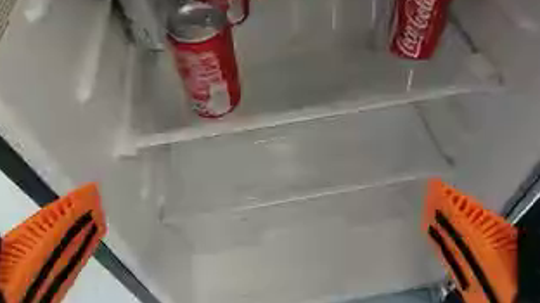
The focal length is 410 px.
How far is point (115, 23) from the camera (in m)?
0.467
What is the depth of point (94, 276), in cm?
71.1
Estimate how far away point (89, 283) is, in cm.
70.4
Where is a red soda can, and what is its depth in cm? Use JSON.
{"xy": [199, 33], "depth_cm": 36.1}
